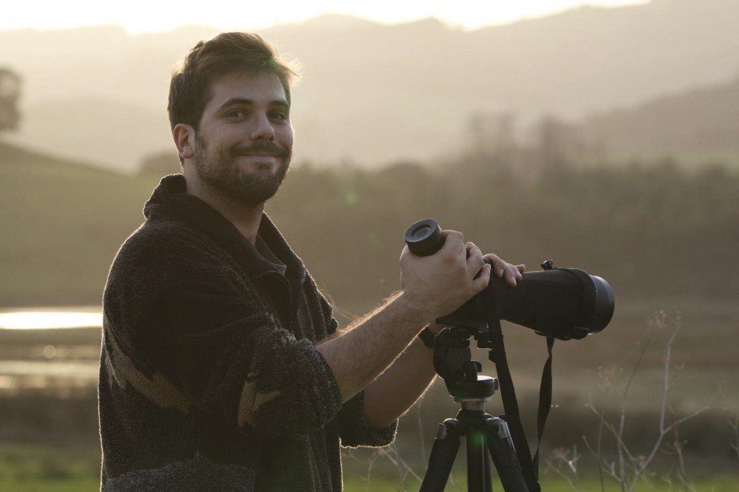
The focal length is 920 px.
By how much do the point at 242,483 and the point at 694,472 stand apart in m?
18.5

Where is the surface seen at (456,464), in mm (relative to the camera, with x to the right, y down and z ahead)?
(1438, 3625, 15180)

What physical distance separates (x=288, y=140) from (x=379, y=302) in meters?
0.59

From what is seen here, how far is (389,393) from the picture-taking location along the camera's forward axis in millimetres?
2711

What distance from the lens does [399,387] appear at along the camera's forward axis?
2688 mm

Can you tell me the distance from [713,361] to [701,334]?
14838mm

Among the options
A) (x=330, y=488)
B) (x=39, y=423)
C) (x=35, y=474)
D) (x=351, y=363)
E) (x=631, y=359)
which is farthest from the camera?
(x=631, y=359)

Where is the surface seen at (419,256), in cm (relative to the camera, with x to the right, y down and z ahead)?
(12, 3, 214)

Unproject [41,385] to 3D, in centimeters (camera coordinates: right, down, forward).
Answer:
(-1159, 493, 3234)

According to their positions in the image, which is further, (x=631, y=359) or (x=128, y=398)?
(x=631, y=359)

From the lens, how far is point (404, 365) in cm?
269

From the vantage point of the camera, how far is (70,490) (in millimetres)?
13773

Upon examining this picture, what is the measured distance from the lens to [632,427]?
22.9 meters

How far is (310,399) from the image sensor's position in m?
2.06

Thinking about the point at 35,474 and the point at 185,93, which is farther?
the point at 35,474

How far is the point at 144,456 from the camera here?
2.20 meters

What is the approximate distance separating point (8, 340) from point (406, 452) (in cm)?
4212

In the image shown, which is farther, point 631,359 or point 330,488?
point 631,359

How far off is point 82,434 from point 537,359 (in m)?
28.6

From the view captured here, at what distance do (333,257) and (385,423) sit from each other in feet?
216

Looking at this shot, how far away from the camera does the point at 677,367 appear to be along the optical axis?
342 cm

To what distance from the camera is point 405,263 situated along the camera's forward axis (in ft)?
7.09

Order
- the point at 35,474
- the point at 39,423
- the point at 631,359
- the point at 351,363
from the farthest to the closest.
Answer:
the point at 631,359, the point at 39,423, the point at 35,474, the point at 351,363
